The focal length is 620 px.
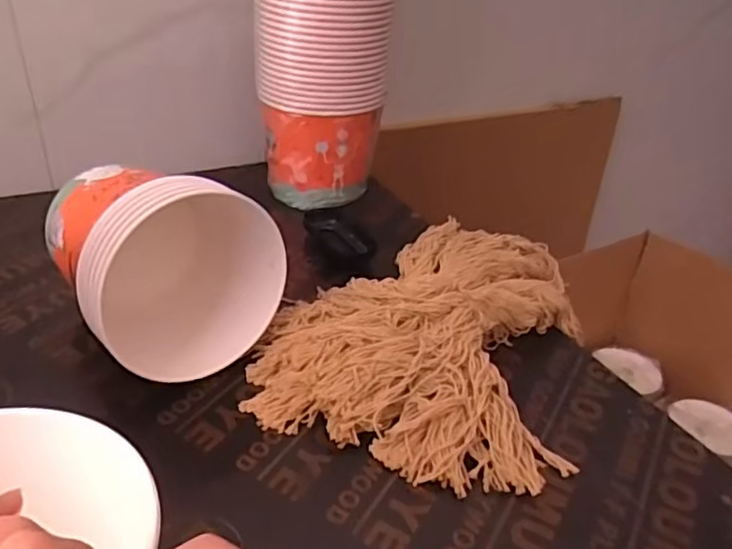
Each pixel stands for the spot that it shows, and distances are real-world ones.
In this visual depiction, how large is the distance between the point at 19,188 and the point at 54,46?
0.192m

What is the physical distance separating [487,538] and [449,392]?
0.388 ft

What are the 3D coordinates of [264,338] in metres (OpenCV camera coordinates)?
(-0.095, 0.060, 0.578)

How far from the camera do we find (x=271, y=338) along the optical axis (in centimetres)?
57.8

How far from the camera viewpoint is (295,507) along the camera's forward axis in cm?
43.6

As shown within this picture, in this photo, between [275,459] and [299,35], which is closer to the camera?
[275,459]

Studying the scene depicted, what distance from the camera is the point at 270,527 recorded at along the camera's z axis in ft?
1.383

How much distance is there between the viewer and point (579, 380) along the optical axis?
1.876ft

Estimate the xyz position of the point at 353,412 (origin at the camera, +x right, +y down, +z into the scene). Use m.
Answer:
(-0.010, 0.110, 0.493)

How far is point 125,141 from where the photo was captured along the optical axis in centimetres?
85.8

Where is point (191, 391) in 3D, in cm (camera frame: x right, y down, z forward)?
(-15.0, 10.1, 53.0)

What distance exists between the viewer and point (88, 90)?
81.7 centimetres

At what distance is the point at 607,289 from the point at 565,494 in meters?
0.950

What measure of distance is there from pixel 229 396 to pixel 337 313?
0.418 feet

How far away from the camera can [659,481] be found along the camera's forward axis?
1.556 ft

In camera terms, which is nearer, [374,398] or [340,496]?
[340,496]

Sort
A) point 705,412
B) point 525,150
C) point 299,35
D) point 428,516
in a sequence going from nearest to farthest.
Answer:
point 428,516 → point 299,35 → point 705,412 → point 525,150

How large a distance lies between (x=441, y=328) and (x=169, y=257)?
0.270m

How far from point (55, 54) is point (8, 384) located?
46.4 centimetres

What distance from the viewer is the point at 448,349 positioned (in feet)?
1.727

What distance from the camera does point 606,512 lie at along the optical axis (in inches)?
17.76

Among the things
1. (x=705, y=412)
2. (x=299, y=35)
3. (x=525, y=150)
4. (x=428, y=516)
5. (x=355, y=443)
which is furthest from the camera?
(x=525, y=150)
